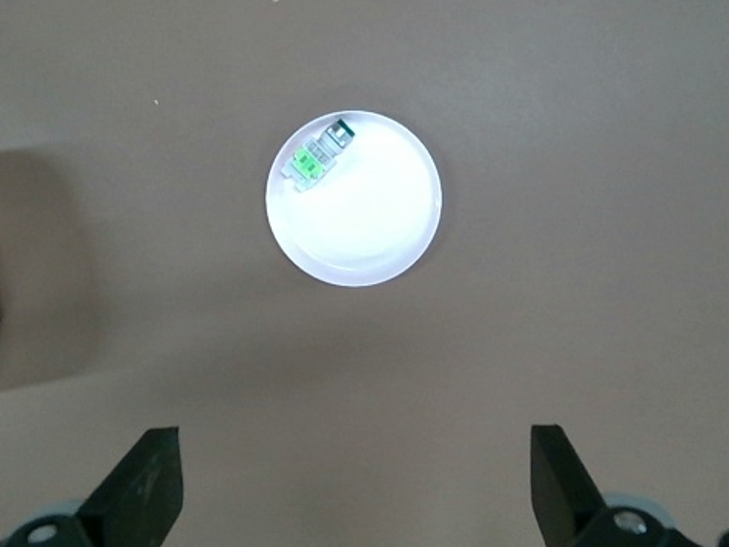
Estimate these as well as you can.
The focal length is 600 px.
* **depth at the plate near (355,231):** 642 millimetres
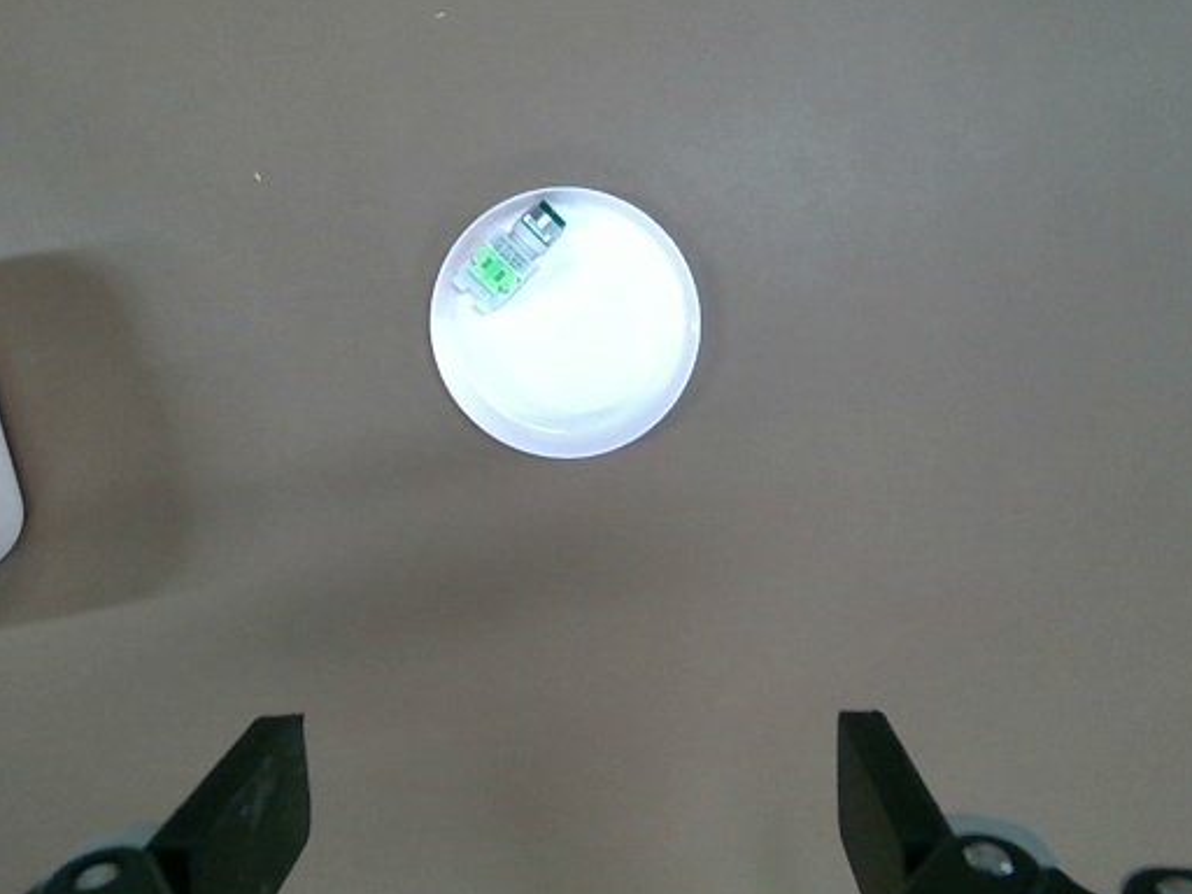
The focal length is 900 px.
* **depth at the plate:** 634 millimetres
